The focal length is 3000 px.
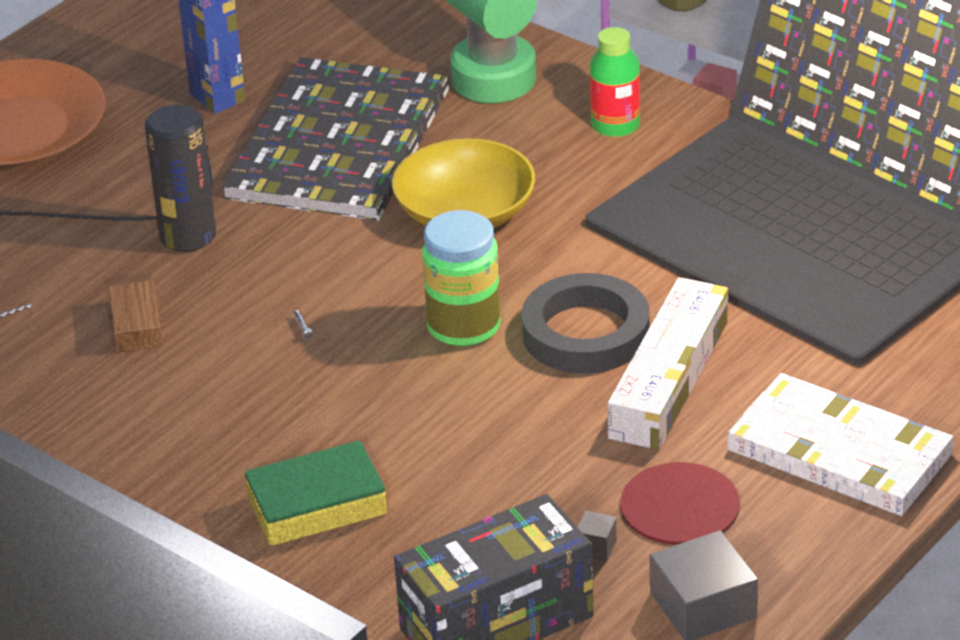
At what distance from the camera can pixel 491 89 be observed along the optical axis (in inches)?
115.33

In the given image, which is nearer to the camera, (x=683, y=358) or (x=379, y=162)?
(x=683, y=358)

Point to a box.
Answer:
[667, 364]

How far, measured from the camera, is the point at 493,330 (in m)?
2.646

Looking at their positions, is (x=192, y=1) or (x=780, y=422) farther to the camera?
(x=192, y=1)

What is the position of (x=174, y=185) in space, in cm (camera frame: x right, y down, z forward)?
(-27.7, -12.2, 272.2)

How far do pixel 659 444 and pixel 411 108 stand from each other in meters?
0.549

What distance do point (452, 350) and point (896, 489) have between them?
42.9 centimetres

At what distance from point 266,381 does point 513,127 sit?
1.432 feet

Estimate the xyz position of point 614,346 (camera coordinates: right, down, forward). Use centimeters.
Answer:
(11.7, 2.3, 259.9)

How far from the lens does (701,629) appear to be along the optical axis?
234.2 cm

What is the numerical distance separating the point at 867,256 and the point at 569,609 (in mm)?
532

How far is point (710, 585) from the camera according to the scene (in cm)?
233.2

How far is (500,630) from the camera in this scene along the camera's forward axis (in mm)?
2323

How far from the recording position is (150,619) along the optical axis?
1.876 m

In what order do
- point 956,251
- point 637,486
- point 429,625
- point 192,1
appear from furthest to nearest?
point 192,1, point 956,251, point 637,486, point 429,625

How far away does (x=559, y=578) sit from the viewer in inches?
91.54

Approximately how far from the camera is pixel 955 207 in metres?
2.737
